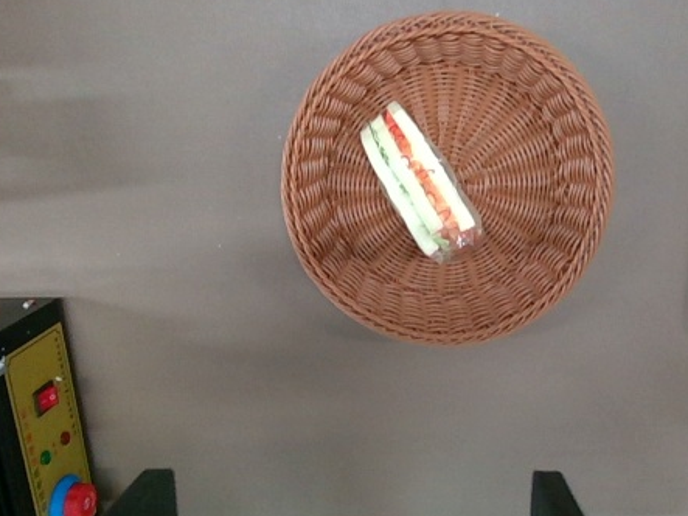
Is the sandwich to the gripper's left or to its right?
From what I can see, right.

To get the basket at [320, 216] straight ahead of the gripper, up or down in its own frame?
Shift up.

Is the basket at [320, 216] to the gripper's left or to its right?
From what I can see, left.

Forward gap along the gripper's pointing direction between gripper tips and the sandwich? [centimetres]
Roughly 34.9 cm ahead of the tips.

